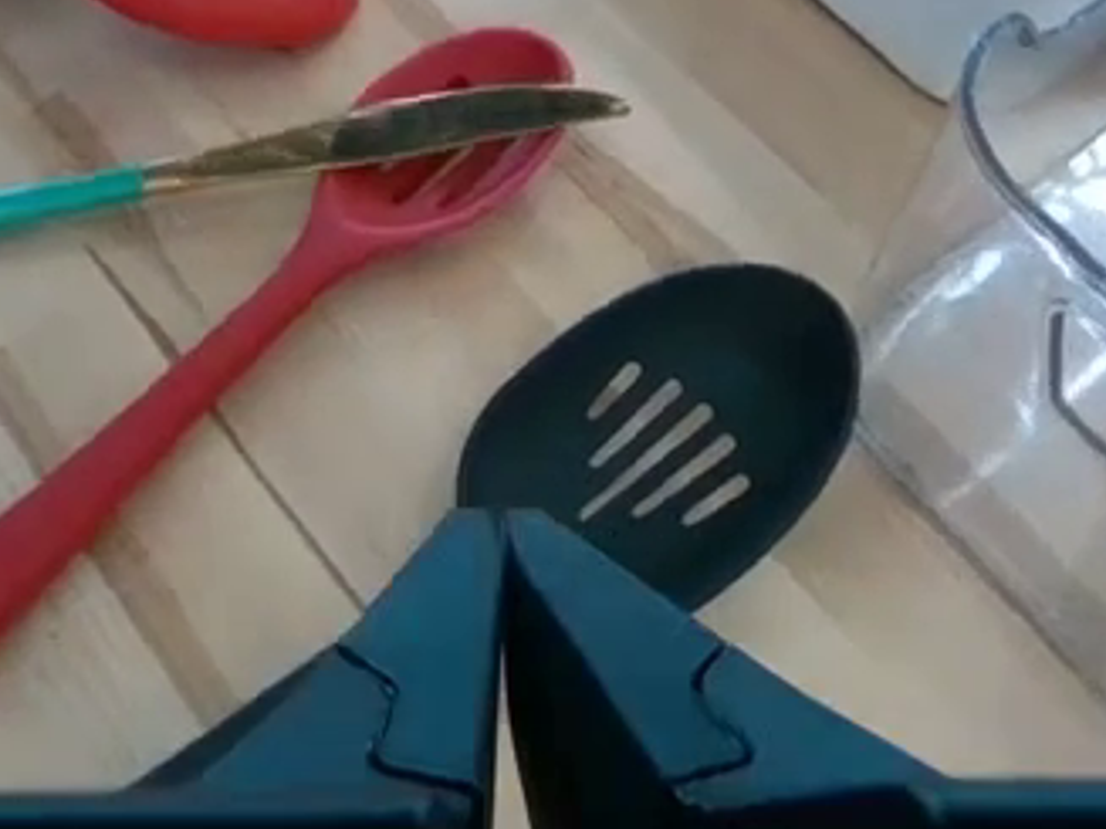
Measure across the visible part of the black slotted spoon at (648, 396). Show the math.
Actual span ≈ 7.2 cm
Opposite edges: (544, 349), (827, 479)
Apparent span = √((827 − 544)² + (479 − 349)²) = 311 px
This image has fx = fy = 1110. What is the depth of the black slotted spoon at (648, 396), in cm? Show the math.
Distance from the camera = focal length × actual span ÷ apparent span = 1110 × 7.2 ÷ 311 = 25.7 cm
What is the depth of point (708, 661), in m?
0.07
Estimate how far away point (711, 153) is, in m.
0.32
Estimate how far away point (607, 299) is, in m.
0.30
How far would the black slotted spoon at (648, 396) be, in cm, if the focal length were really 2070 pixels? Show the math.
Distance from the camera = focal length × actual span ÷ apparent span = 2070 × 7.2 ÷ 311 = 47.9 cm
